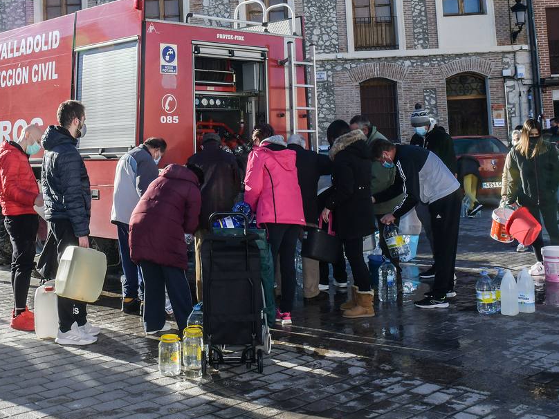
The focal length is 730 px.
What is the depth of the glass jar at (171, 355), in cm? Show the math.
Endpoints: (169, 333), (169, 376)
Real span ≈ 29.2 cm
Span in the image = 376 − 333 = 43 px
Depth = focal length × real span ÷ span in the image = 730 × 29.2 ÷ 43 = 495.7 cm
